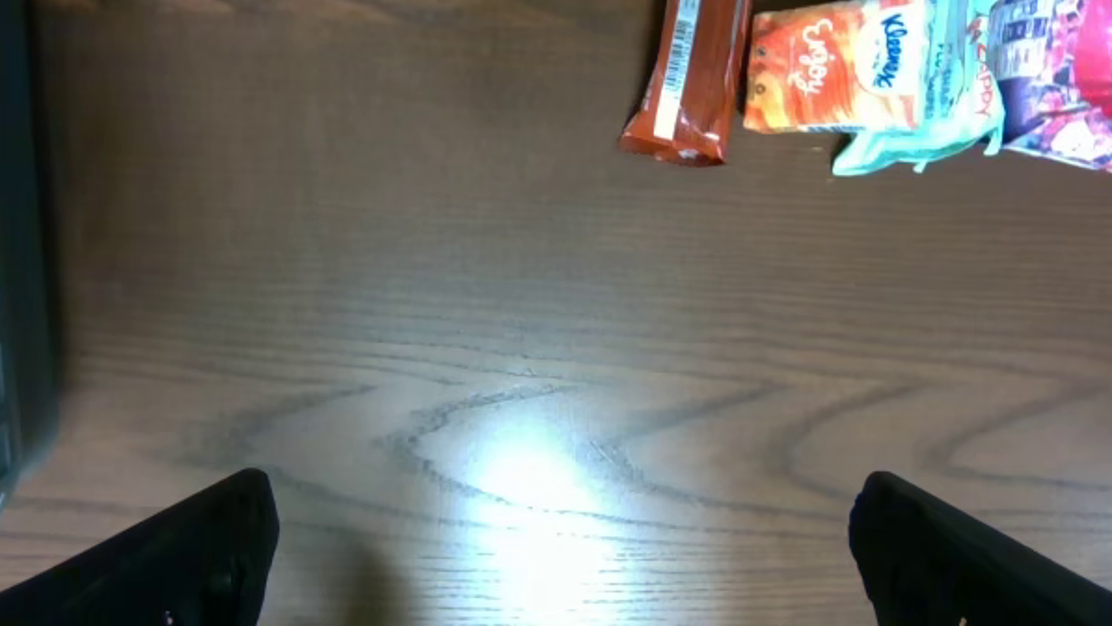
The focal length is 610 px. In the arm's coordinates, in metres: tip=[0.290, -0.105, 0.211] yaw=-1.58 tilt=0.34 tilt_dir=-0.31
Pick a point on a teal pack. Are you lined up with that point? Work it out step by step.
Teal pack: at (960, 0)
Spot straight below the gripper: (516, 299)
Offset right in the image ~ 0.189 m
Offset up in the image ~ 0.138 m
Image right, in the arm's axes = (cos(yaw), sin(yaw)) = (cos(-1.58), sin(-1.58)) = (-0.009, -1.000)
Image up, in the arm's axes = (-sin(yaw), cos(yaw)) = (1.000, -0.009)
Move = offset right * image right + offset up * image up = 0.189 * (-0.009, -1.000) + 0.138 * (1.000, -0.009) = (0.136, -0.190) m
New position = tip + move = (0.290, -0.105) + (0.136, -0.190) = (0.426, -0.295) m
Length of the move = sqrt(0.136**2 + (-0.190)**2) = 0.234 m
Lined up (within 0.02 m)? 0.234 >= 0.02, so no
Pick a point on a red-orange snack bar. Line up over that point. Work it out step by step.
Red-orange snack bar: at (678, 129)
Spot straight below the gripper: (516, 299)
Offset right in the image ~ 0.075 m
Offset up in the image ~ 0.084 m
Image right, in the arm's axes = (cos(yaw), sin(yaw)) = (cos(-1.58), sin(-1.58)) = (-0.009, -1.000)
Image up, in the arm's axes = (-sin(yaw), cos(yaw)) = (1.000, -0.009)
Move = offset right * image right + offset up * image up = 0.075 * (-0.009, -1.000) + 0.084 * (1.000, -0.009) = (0.083, -0.076) m
New position = tip + move = (0.290, -0.105) + (0.083, -0.076) = (0.373, -0.181) m
Length of the move = sqrt(0.083**2 + (-0.076)**2) = 0.113 m
Lined up before moving (within 0.02 m)? 0.113 >= 0.02, so no
